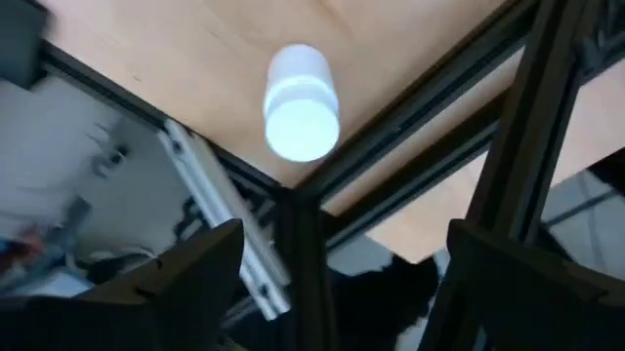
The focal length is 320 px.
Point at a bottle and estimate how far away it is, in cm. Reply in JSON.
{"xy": [301, 101], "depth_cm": 15.4}
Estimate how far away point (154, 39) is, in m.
0.192
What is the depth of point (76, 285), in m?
0.511
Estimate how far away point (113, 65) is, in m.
0.201
